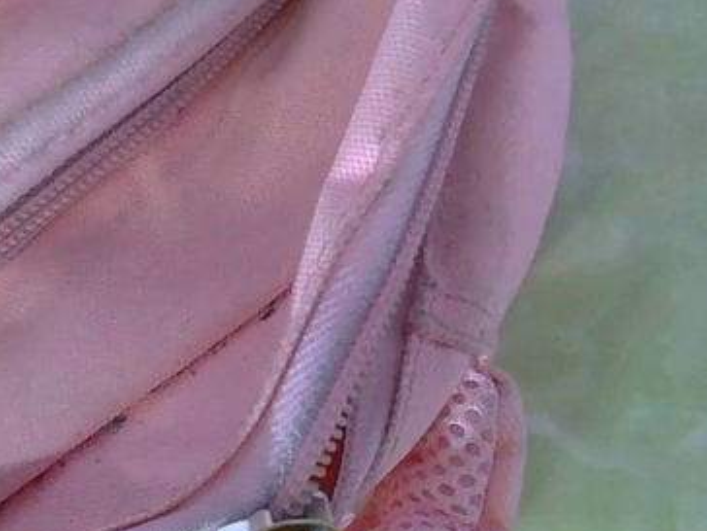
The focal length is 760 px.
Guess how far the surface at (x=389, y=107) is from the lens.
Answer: about 114mm
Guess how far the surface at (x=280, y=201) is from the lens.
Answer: about 150mm
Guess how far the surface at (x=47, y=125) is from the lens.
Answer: about 137mm
